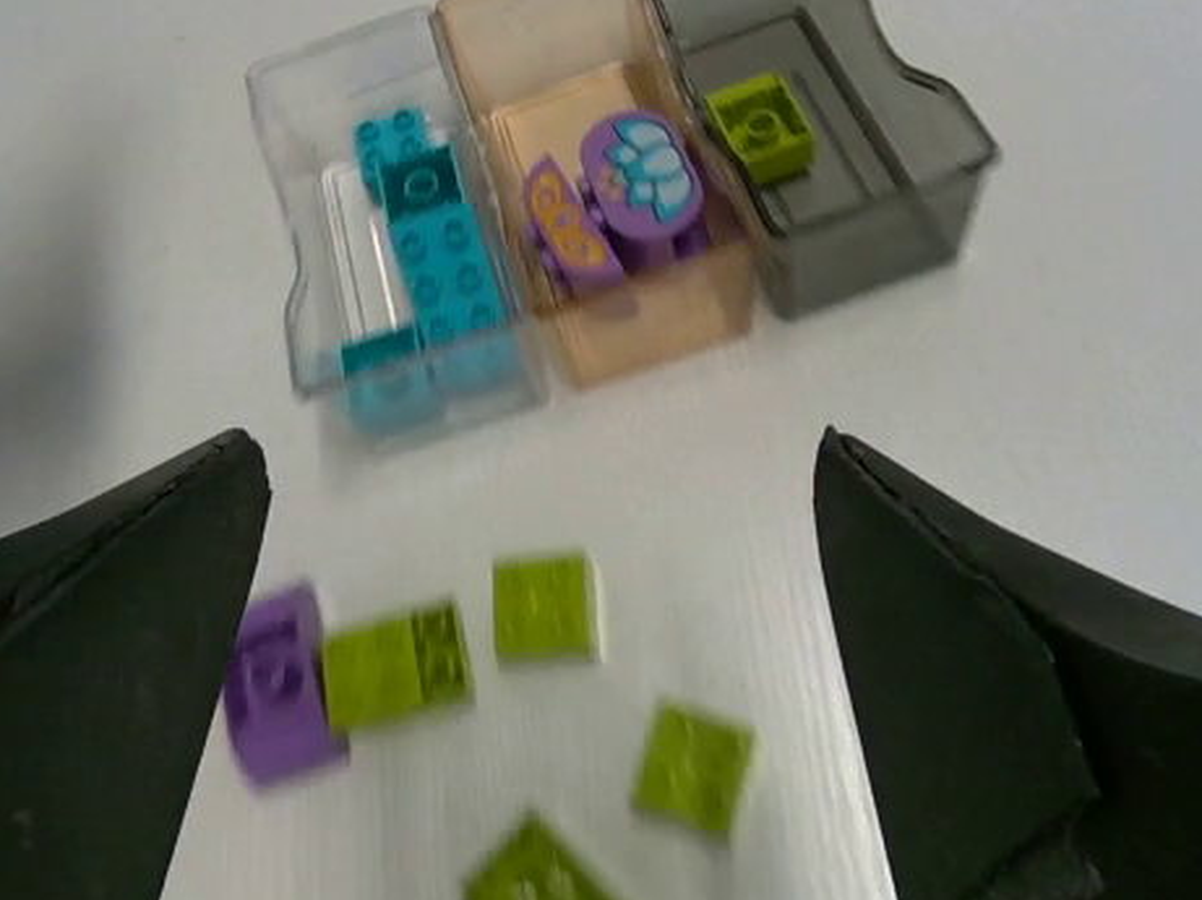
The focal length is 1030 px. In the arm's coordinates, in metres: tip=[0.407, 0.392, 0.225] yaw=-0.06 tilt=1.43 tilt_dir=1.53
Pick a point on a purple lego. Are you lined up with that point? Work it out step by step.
Purple lego: pixel (272, 695)
Spot straight below the gripper: (656, 717)
Offset right in the image ≈ -0.127 m
Offset up in the image ≈ 0.009 m
Image right, in the arm's axes = (cos(yaw), sin(yaw)) = (cos(-0.06), sin(-0.06)) = (0.998, -0.060)
Image up, in the arm's axes = (-sin(yaw), cos(yaw)) = (0.060, 0.998)
Move = offset right × image right + offset up × image up = -0.127 × (0.998, -0.060) + 0.009 × (0.060, 0.998) = (-0.126, 0.017) m
New position = tip + move = (0.407, 0.392) + (-0.126, 0.017) = (0.281, 0.409) m
Length of the move = √((-0.126)² + 0.017²) = 0.127 m
Lined up (within 0.02 m)? 0.127 ≥ 0.02, so no
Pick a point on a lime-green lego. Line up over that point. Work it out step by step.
Lime-green lego: pixel (765, 126)
Spot straight below the gripper: (656, 717)
Offset right in the image ≈ 0.052 m
Offset up in the image ≈ 0.225 m
Image right, in the arm's axes = (cos(yaw), sin(yaw)) = (cos(-0.06), sin(-0.06)) = (0.998, -0.060)
Image up, in the arm's axes = (-sin(yaw), cos(yaw)) = (0.060, 0.998)
Move = offset right × image right + offset up × image up = 0.052 × (0.998, -0.060) + 0.225 × (0.060, 0.998) = (0.065, 0.221) m
New position = tip + move = (0.407, 0.392) + (0.065, 0.221) = (0.472, 0.613) m
Length of the move = √(0.065² + 0.221²) = 0.230 m
Lined up before the move (within 0.02 m)? 0.230 ≥ 0.02, so no
